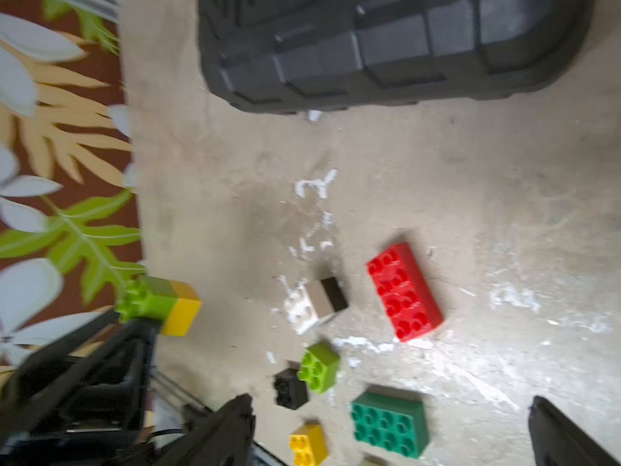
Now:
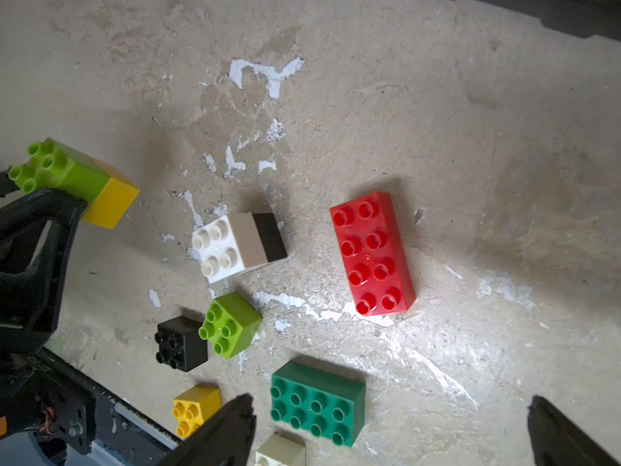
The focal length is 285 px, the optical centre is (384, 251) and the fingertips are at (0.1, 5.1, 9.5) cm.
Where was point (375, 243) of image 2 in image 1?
[398, 281]
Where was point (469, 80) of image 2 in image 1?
[441, 148]
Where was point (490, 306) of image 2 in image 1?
[504, 314]
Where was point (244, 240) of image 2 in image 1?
[315, 299]
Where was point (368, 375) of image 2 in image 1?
[423, 394]
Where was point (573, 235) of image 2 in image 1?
[552, 239]
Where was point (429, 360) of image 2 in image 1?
[468, 372]
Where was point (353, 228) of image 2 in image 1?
[383, 274]
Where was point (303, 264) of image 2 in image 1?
[361, 310]
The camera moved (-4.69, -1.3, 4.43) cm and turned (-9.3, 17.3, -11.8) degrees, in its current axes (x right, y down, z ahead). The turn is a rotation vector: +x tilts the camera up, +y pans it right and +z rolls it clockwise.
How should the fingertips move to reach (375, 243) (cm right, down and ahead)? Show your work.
Match in image 1: (398, 281)
Lens distortion: small
Without the rotation = (398, 281) rotated by (9.3, -17.3, 11.8) degrees = (309, 228)
Parallax in x = 309 − 375 = -66 px
Pixels from centre = 309 − 384 = -75 px
Depth = (focal length × move right − pixels from centre × move ahead) ÷ parallax = (285 × (-4.69) − (-75) × 4.43) ÷ (-66) = (-1336.65 − (-332.25)) ÷ (-66) = -1004.4 ÷ (-66) = 15.2 cm
Right of the camera = (x − centre x) × depth ÷ focal length = (375 − 384) × 15.2 ÷ 285 = -0.5 cm
Down from the camera = (y − centre y) × depth ÷ focal length = (243 − 251) × 15.2 ÷ 285 = -0.4 cm
Offset = (right, down, depth) − fingertips = (-0.5, -0.4, 15.2) − (0.1, 5.1, 9.5) = (-0.6, -5.5, 5.7) cm
Between the fingers? no
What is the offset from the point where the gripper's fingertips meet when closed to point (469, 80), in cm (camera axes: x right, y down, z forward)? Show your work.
Match in image 1: (441, 148)
Lens distortion: small
Without the rotation = (441, 148) rotated by (9.3, -17.3, 11.8) degrees = (381, 101)
Parallax in x = 381 − 469 = -88 px
Pixels from centre = 381 − 384 = -3 px
Depth = (focal length × move right − pixels from centre × move ahead) ÷ parallax = (285 × (-4.69) − (-3) × 4.43) ÷ (-88) = (-1336.65 − (-13.29)) ÷ (-88) = -1323.36 ÷ (-88) = 15.0 cm
Right of the camera ≈ 4.5 cm
Down from the camera ≈ -8.3 cm
Offset = (right, down, depth) − fingertips = (4.5, -8.3, 15.0) − (0.1, 5.1, 9.5) = (4.4, -13.4, 5.5) cm
Between the fingers? no
